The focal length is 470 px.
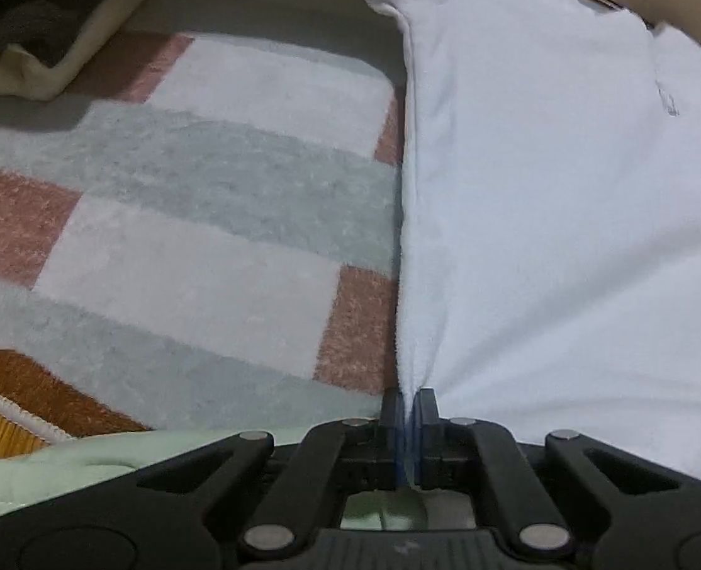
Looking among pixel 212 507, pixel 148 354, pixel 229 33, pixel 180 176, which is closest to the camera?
pixel 212 507

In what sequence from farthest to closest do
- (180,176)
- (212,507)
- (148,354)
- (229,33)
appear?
(229,33), (180,176), (148,354), (212,507)

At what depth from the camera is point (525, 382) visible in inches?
6.48

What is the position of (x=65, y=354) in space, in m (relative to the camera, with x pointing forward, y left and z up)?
(0.150, 0.106, -0.024)

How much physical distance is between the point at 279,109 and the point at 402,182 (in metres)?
0.07

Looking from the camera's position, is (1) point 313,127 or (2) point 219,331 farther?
(1) point 313,127

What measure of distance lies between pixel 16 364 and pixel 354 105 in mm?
196

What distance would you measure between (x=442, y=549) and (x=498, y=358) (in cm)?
11.9

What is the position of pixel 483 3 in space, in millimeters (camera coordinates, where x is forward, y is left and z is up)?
(294, -91, 208)

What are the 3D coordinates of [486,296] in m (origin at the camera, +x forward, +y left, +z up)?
(0.180, -0.053, -0.005)

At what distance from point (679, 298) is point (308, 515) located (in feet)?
0.70

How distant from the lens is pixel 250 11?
0.874 ft

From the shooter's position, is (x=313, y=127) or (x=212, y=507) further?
(x=313, y=127)

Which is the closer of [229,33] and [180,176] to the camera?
[180,176]

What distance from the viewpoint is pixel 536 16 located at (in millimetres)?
305

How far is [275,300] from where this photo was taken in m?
0.17

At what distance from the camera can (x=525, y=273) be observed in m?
0.19

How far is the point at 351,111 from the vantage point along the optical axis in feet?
0.75

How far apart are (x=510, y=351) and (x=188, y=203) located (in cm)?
14.2

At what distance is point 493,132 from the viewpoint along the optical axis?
22.9 cm

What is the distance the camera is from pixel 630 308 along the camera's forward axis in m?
0.19

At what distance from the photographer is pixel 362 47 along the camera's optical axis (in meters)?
0.26

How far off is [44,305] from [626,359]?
238 millimetres
